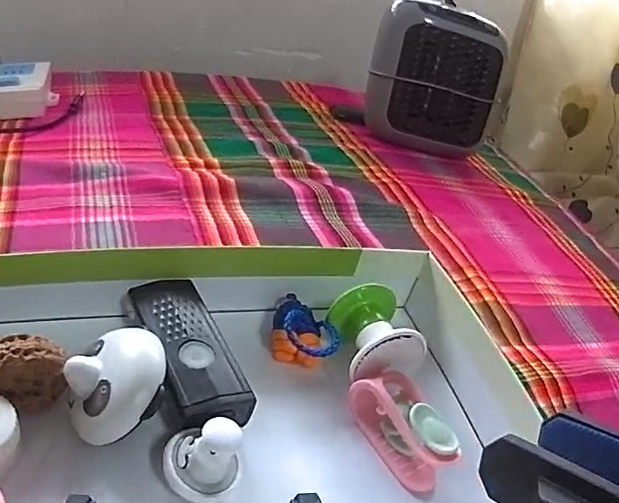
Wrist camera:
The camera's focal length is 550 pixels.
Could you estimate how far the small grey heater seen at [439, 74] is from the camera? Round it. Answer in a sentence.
The camera is separated from the small grey heater seen at [439, 74] by 44 centimeters.
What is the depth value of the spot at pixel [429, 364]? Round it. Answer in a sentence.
Looking through the camera, the spot at pixel [429, 364] is about 25 centimeters away.
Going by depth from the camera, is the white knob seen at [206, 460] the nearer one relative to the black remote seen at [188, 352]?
Yes.
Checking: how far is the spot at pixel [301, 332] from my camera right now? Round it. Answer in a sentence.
The picture puts the spot at pixel [301, 332] at a depth of 22 centimeters.
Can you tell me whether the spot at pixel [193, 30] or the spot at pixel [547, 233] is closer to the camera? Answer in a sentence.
Comparing the spot at pixel [193, 30] and the spot at pixel [547, 233], the smaller distance from the camera belongs to the spot at pixel [547, 233].
